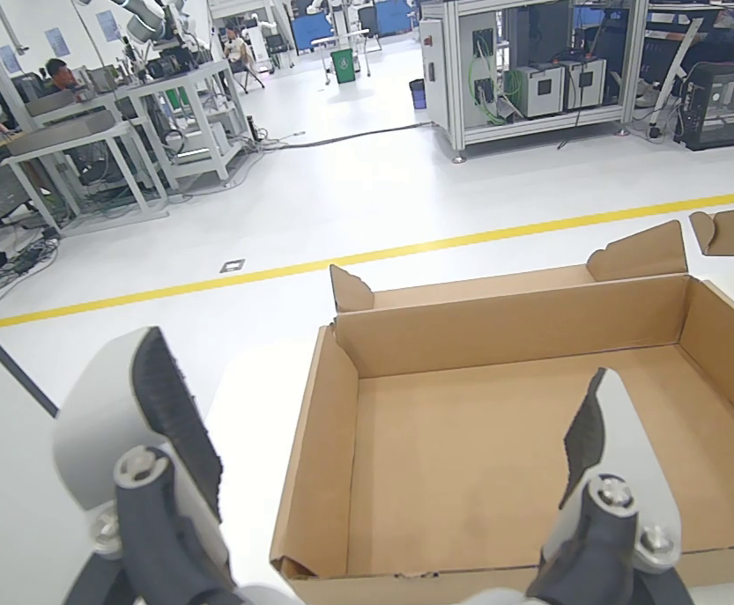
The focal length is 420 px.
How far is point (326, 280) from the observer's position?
6.727 ft

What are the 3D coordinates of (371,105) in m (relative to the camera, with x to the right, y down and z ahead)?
(0.047, -2.017, 4.520)

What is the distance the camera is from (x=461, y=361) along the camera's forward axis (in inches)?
15.11

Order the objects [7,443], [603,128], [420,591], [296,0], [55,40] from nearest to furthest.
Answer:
[420,591]
[7,443]
[603,128]
[55,40]
[296,0]

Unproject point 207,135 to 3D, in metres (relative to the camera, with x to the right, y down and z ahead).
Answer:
(-1.231, -1.288, 3.386)

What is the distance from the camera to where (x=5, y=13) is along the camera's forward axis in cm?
409.8

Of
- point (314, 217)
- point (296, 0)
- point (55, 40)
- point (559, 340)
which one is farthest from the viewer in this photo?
point (296, 0)

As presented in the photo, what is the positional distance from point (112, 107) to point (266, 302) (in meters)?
2.48

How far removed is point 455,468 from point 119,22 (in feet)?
17.75

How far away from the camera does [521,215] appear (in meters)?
2.20

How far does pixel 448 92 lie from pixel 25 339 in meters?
2.87

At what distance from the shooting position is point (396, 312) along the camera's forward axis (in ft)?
1.23

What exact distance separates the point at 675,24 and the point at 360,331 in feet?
11.00

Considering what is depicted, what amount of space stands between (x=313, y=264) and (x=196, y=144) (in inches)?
82.93

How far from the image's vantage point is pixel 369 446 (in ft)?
1.09

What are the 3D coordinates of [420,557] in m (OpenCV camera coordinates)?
(0.034, 0.163, 0.250)

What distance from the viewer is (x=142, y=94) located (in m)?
3.19

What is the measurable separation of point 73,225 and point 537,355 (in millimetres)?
4099

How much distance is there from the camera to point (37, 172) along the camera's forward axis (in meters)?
3.47

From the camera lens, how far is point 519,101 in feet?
9.60

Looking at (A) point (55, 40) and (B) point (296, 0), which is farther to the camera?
(B) point (296, 0)

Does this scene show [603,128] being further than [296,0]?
No

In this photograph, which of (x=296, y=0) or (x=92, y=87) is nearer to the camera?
(x=92, y=87)
